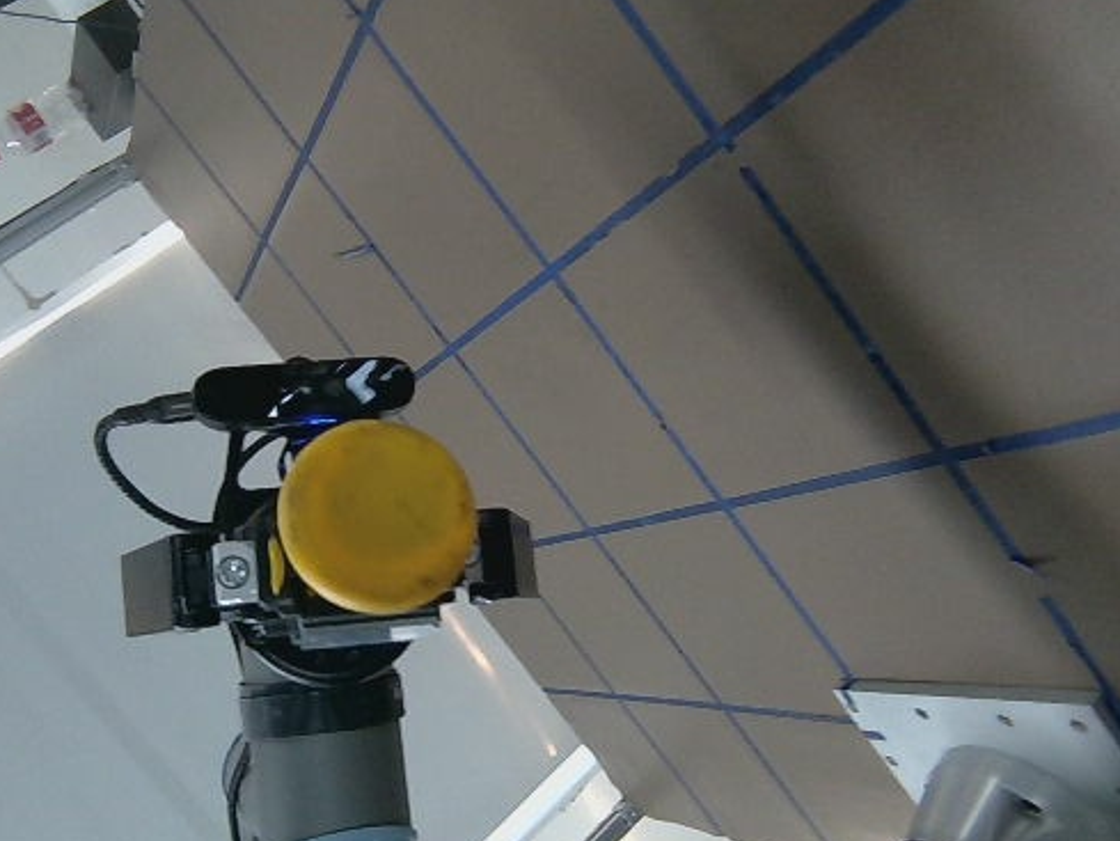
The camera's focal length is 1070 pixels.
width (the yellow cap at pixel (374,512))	5.6 cm
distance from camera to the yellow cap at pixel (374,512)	30.0 cm
